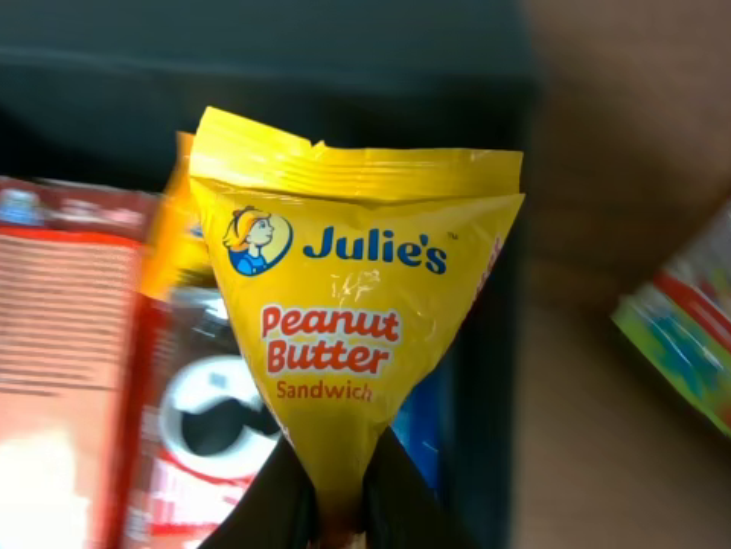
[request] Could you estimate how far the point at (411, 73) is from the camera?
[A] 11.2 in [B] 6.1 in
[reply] [B]
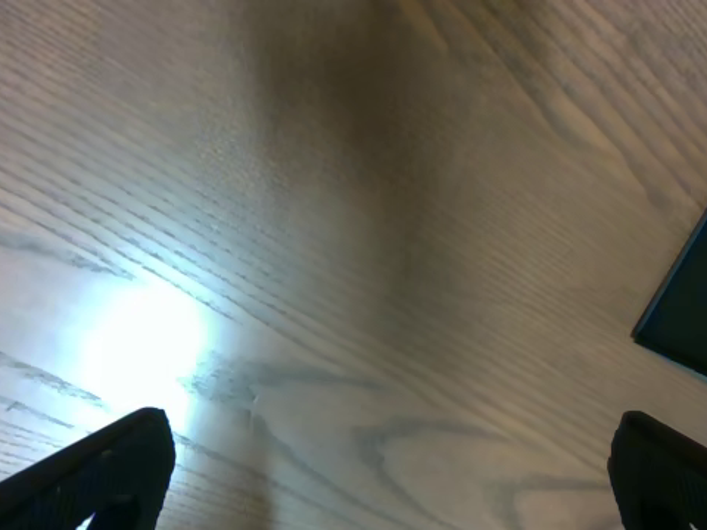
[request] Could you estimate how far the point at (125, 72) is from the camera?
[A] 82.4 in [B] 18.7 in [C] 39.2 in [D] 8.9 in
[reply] [D]
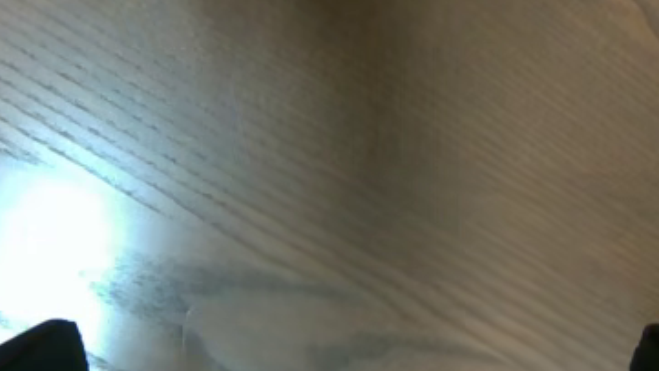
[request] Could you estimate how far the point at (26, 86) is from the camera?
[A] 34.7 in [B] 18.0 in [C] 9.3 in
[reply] [C]
